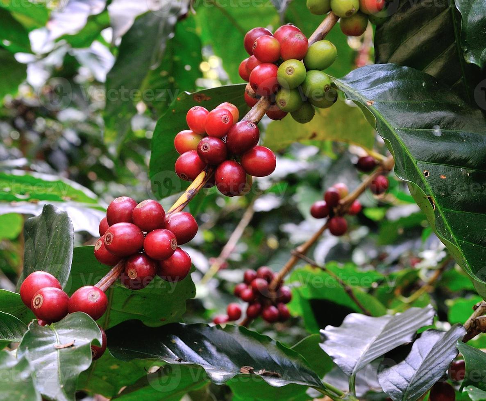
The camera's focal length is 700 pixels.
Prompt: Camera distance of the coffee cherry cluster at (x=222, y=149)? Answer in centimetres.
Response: 27.1 cm

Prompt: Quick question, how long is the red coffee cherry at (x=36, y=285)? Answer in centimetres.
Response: 1.3 cm

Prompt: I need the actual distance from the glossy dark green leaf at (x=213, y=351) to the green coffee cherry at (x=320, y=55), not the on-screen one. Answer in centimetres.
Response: 13.5 cm

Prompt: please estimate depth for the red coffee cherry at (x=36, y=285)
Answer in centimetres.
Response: 24.9 cm

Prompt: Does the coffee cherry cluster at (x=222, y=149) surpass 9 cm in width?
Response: no

